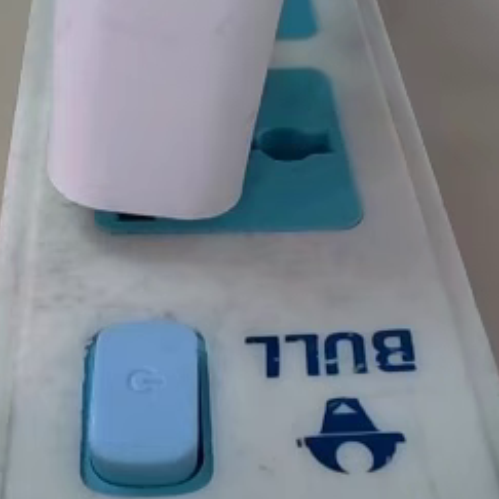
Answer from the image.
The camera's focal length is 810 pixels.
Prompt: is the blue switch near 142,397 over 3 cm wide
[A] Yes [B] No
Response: B

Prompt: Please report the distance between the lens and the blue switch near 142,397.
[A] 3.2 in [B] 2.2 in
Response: A

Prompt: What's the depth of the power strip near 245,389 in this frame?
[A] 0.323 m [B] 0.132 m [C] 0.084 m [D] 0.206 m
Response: C

